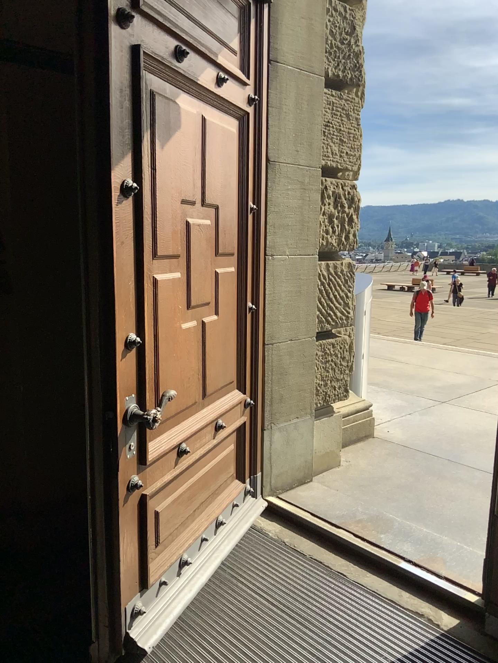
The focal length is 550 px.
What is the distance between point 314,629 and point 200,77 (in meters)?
2.30

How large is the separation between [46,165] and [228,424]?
5.09ft

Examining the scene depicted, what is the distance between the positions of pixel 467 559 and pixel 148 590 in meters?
1.46

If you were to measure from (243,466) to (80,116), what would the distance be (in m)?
2.01

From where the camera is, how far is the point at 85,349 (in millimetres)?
1845

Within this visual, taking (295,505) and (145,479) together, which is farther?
(295,505)

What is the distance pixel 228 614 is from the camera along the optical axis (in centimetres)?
233

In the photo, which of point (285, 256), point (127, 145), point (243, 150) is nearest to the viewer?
point (127, 145)

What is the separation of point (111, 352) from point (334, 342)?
2.07 metres

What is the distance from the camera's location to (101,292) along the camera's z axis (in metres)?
1.80

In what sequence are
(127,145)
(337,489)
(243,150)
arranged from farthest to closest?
1. (337,489)
2. (243,150)
3. (127,145)

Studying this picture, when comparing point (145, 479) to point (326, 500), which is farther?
point (326, 500)

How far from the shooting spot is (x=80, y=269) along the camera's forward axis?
2.74 meters

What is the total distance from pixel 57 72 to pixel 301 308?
5.88 ft

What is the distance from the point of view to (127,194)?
1.86 meters

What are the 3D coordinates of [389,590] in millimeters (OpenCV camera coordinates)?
(636, 1203, 2492)

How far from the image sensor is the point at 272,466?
3.35m

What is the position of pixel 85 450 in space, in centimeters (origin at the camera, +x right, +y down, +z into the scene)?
(-57, 44, 194)

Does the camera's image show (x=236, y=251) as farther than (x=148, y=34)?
Yes

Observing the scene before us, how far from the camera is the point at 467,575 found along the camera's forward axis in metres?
2.47

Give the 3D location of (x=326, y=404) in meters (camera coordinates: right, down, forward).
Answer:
(0.53, 0.54, 3.70)

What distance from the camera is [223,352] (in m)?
2.74

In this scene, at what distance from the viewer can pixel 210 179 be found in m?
2.44
